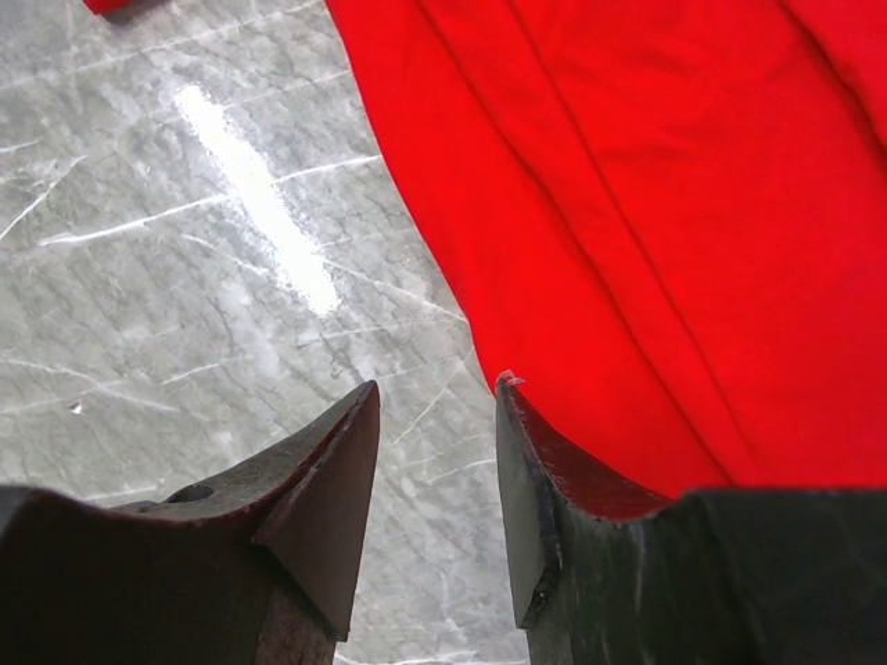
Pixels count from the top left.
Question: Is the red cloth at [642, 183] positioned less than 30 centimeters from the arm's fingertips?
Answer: Yes

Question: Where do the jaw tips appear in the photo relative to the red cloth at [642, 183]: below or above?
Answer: Below

